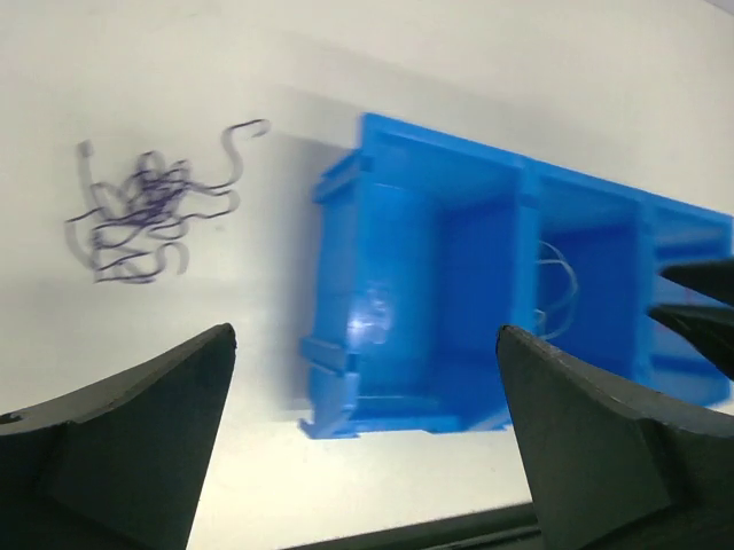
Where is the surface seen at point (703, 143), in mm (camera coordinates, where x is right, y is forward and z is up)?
(499, 665, 207)

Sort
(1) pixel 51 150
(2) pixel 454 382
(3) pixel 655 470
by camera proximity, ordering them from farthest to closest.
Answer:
(2) pixel 454 382
(1) pixel 51 150
(3) pixel 655 470

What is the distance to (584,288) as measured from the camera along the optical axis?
1.573ft

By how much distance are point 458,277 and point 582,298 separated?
0.15 metres

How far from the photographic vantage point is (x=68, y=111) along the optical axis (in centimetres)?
32.8

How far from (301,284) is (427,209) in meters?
0.15

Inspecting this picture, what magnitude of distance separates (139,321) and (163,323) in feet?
0.06

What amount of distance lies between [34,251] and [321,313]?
21.4cm

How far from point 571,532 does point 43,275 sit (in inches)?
14.22

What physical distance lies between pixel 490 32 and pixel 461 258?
0.885ft

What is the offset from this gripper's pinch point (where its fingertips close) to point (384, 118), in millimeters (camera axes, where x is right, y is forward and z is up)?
(12, 164, 131)

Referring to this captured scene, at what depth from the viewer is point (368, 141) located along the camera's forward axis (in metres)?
0.31

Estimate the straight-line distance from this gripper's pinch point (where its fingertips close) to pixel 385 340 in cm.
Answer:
28.2

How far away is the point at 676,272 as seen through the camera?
355mm

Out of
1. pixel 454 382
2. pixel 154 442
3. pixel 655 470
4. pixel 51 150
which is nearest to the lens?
pixel 655 470

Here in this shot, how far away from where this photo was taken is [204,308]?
36.4 cm

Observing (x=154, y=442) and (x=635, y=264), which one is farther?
(x=635, y=264)

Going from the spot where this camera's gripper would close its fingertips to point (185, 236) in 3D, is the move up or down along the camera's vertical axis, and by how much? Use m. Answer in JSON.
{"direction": "up", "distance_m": 0.054}

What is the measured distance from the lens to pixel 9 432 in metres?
0.06

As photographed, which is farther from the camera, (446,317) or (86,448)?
(446,317)

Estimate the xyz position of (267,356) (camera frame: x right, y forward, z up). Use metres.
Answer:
(-0.087, 0.384, -0.064)

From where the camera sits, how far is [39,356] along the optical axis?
317mm

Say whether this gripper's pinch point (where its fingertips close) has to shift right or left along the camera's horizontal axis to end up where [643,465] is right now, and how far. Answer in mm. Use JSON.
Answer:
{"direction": "right", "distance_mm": 45}

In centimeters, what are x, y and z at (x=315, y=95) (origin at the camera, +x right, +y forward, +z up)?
(-4.9, 41.0, 17.0)

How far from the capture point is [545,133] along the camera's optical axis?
529 mm

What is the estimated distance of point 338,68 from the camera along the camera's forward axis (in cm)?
42.0

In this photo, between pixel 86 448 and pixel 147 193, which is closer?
pixel 86 448
